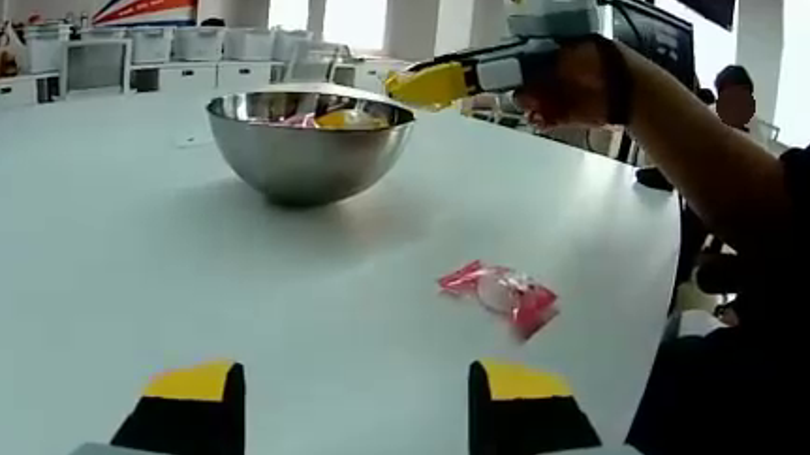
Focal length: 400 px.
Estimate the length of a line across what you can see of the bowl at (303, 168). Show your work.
True span ≈ 15.5 cm
Edge pixels: (223, 152), (407, 140)
Apparent span = sqrt((407 - 223)^2 + (152 - 140)^2) = 184 px
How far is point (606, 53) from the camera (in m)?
0.267
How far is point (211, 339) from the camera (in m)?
0.193
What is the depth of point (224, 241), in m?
0.296
